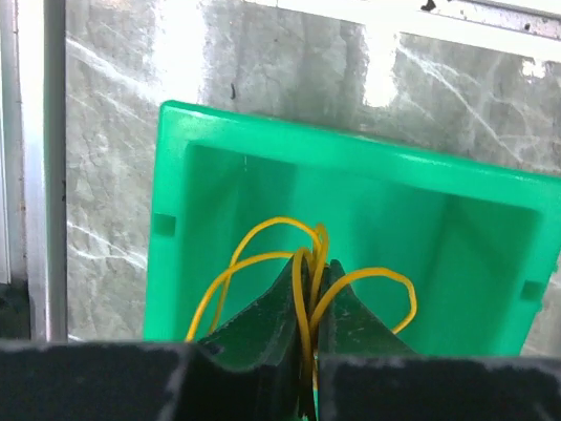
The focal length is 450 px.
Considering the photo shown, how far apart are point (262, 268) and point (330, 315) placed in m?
0.122

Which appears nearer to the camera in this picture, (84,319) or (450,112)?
(450,112)

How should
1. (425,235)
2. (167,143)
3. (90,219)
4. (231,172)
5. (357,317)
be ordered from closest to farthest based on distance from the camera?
(357,317) < (167,143) < (231,172) < (425,235) < (90,219)

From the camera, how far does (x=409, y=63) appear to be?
0.614 feet

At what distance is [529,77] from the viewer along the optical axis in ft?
0.601

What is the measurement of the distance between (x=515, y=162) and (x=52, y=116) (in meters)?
0.207

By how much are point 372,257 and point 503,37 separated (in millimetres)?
115

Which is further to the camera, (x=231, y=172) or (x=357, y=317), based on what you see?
(x=231, y=172)

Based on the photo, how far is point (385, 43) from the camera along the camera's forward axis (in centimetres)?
18.6

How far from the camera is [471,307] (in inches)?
6.11

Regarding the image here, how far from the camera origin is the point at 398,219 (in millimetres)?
205

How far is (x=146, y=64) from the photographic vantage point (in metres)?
0.201

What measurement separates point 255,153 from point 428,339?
12.4 cm

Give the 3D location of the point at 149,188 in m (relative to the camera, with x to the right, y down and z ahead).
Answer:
(-0.059, -0.010, 0.218)

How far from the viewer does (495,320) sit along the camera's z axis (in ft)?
0.444

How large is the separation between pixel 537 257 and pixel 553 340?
0.427 ft

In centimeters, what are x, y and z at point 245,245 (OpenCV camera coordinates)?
(-1.5, 1.6, 21.5)

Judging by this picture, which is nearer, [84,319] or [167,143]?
[167,143]

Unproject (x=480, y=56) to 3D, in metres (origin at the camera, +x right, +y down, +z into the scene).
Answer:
(0.085, -0.066, 0.183)

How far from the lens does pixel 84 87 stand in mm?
207

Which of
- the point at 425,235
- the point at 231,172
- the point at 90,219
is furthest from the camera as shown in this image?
the point at 90,219

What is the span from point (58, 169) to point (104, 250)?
42 mm

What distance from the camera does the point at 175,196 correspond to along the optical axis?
0.134 metres
